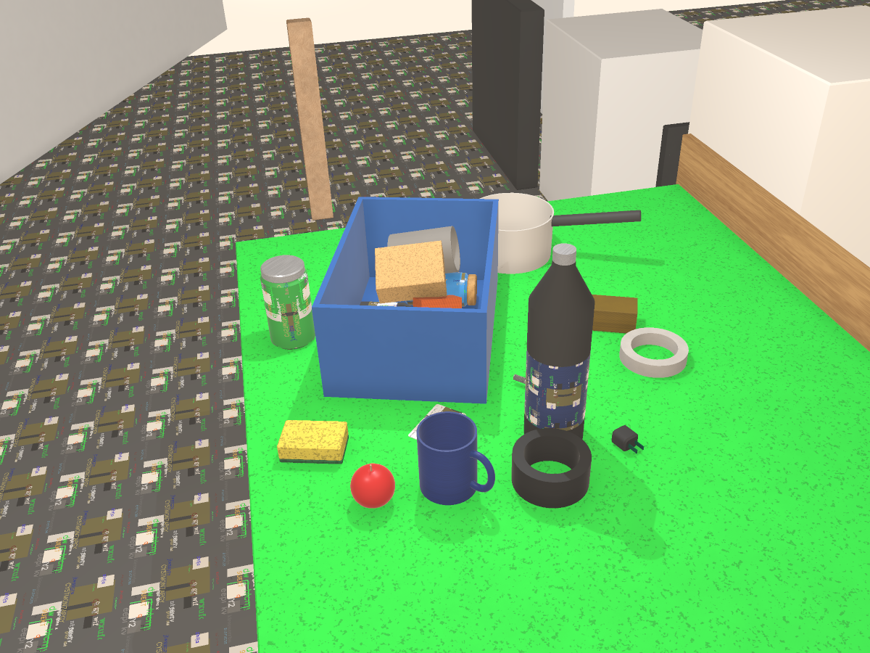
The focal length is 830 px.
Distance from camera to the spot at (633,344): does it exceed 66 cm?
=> Yes
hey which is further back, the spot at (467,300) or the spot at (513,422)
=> The spot at (467,300)
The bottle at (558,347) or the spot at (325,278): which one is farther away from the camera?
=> The spot at (325,278)
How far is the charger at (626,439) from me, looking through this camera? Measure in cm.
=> ~119 cm
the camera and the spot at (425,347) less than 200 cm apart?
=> Yes
